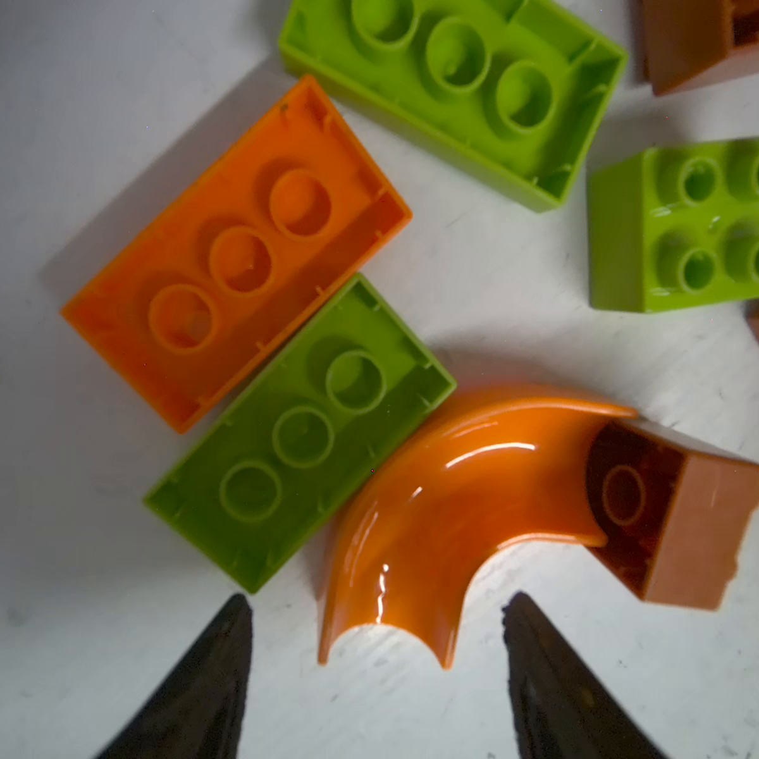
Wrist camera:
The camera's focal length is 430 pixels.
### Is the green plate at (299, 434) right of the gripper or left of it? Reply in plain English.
To grasp the green plate at (299, 434), the jaws have to slide left.

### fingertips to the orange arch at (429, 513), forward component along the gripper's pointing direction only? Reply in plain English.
The remaining forward travel before the fingers are even with the orange arch at (429, 513) is 16mm.

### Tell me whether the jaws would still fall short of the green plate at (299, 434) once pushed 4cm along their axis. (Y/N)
N

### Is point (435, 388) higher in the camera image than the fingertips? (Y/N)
Y.

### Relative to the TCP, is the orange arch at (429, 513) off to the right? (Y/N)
Y

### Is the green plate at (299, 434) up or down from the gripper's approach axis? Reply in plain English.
For pointing at the green plate at (299, 434), the required vertical shift in the tool frame is up.

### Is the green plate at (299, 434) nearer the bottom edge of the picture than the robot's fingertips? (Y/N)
N.

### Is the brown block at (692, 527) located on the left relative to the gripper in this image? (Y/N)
N

